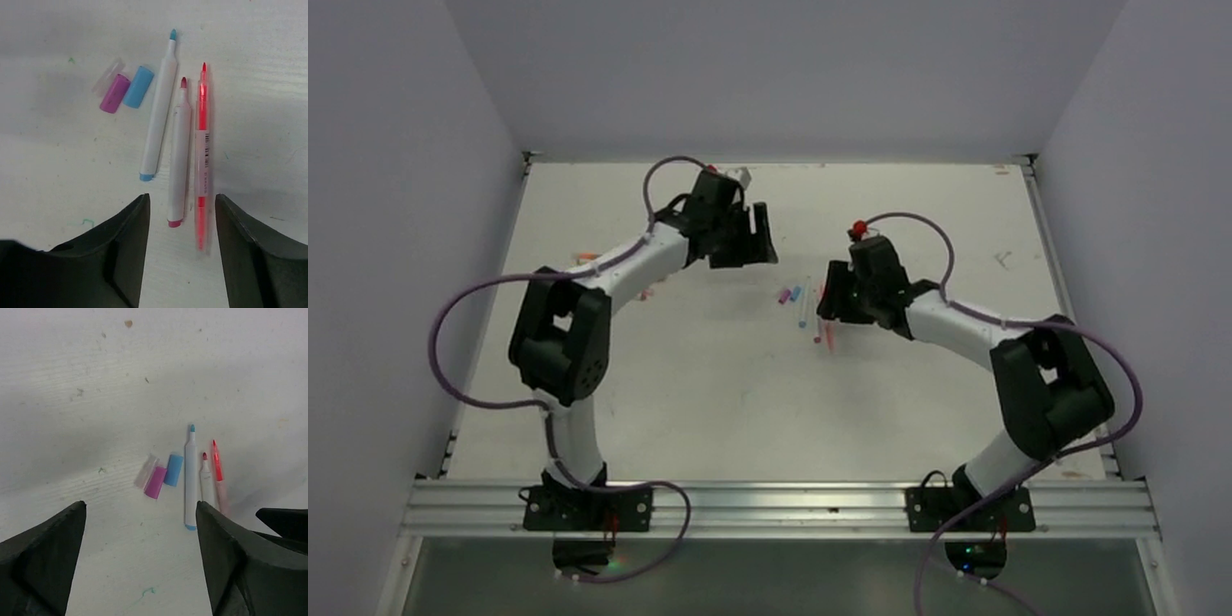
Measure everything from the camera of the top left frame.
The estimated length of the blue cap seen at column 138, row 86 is 31 mm.
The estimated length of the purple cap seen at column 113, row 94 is 31 mm.
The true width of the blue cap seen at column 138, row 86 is 13 mm.
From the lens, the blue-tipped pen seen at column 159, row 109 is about 184 mm away.
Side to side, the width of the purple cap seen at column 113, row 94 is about 12 mm.
